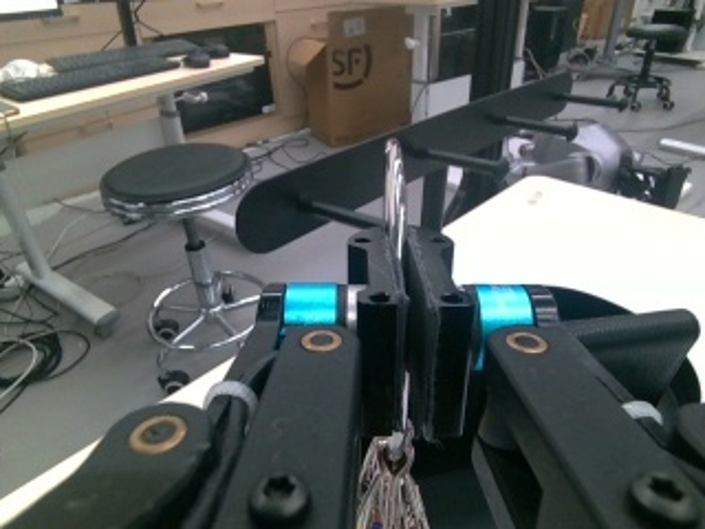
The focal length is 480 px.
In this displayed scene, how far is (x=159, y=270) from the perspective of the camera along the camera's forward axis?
1642 mm

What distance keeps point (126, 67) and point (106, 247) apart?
74.4 centimetres

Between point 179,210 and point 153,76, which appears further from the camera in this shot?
point 153,76

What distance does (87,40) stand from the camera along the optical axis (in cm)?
191.7

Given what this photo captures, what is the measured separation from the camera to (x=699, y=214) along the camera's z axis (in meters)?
1.78

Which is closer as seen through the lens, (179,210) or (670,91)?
(179,210)

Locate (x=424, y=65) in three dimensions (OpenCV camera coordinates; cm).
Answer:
(30.7, -85.3, 203.7)

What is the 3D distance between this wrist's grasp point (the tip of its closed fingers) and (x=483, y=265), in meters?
0.37

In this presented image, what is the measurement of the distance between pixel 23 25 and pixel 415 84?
1529mm

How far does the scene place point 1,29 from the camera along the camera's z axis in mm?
1706

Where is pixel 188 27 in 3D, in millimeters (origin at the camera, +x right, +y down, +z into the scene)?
(-737, -1064, 2140)

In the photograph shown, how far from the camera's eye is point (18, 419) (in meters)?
1.13

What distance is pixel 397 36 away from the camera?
236.4cm

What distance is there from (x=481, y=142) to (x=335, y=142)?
236.6cm

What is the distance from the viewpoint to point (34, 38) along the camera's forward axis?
70.76 inches

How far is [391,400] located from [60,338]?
5.059ft

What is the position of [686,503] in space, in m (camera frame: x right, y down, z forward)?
(0.031, 0.022, 0.044)

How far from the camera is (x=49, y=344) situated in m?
1.34

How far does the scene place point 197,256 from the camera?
1.14 meters

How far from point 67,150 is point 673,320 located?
1.69m

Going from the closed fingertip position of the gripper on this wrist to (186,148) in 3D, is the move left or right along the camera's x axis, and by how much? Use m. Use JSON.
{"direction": "left", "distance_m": 0.401}

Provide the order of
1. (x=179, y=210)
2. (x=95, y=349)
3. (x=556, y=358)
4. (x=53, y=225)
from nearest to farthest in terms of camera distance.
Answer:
(x=556, y=358)
(x=179, y=210)
(x=95, y=349)
(x=53, y=225)

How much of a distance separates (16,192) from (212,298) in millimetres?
682

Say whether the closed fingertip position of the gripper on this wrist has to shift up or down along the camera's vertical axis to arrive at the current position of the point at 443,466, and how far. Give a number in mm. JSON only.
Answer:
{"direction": "down", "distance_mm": 111}

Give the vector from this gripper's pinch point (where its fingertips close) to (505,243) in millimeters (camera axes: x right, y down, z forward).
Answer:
(148, -29, 379)

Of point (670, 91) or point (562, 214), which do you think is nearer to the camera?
point (562, 214)

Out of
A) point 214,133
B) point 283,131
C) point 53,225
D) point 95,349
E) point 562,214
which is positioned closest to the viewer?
point 562,214
